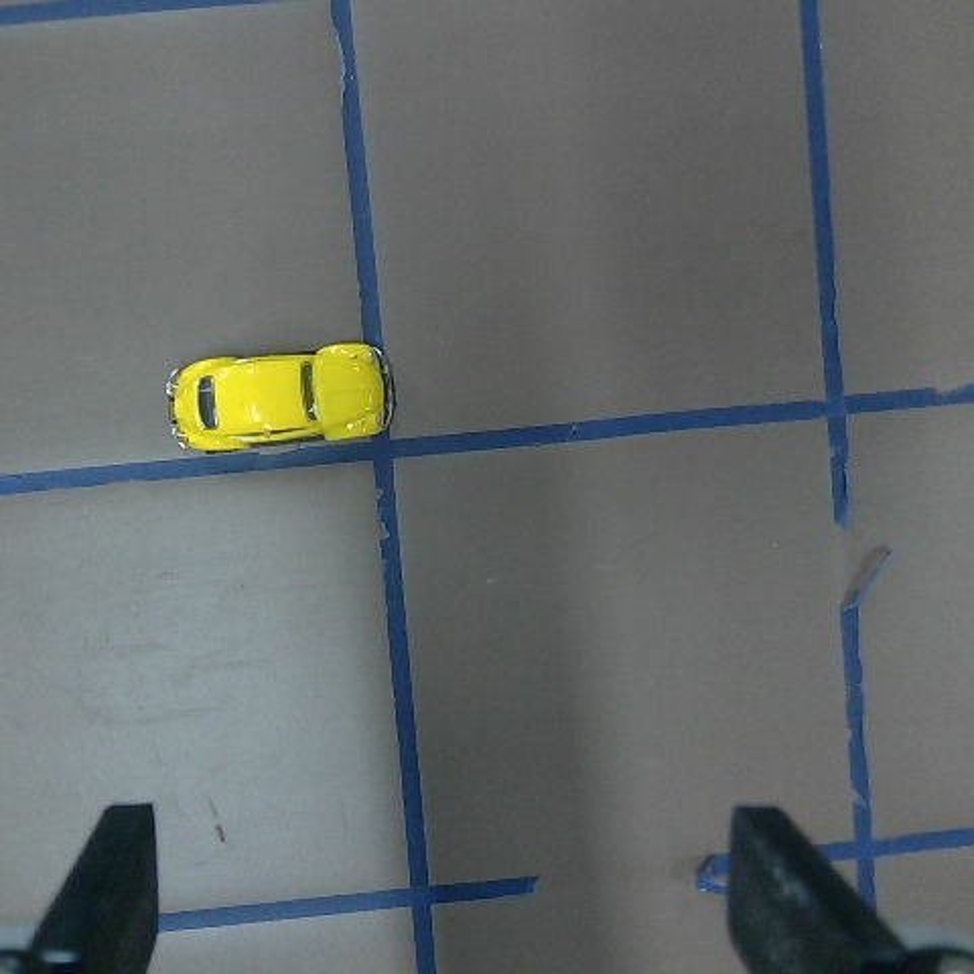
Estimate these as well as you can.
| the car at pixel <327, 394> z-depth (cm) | 46 |
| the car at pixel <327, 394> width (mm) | 42 |
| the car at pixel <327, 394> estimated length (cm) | 11 |
